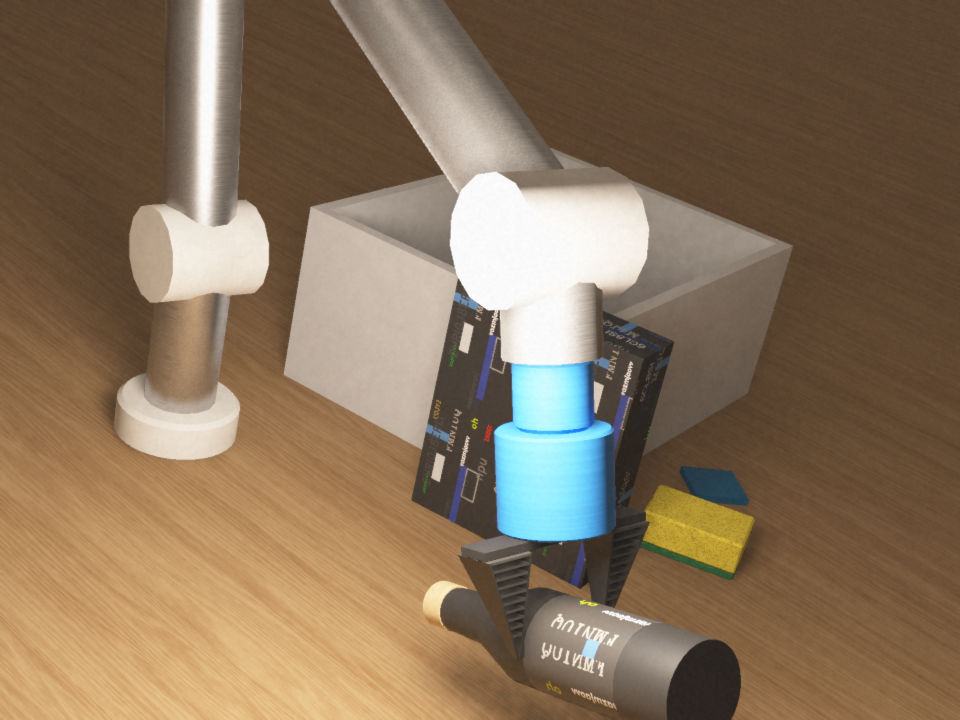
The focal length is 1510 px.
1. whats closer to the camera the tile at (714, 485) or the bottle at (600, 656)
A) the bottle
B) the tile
A
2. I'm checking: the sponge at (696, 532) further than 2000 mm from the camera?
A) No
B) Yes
A
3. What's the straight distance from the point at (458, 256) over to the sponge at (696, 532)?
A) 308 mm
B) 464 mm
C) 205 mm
B
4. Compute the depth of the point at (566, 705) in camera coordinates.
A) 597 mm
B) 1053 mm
B
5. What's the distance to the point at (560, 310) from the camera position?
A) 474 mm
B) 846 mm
B
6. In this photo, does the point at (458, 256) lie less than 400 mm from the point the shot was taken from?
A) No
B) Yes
A
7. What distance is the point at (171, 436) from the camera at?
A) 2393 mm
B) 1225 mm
B
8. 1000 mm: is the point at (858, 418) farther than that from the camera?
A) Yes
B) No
A
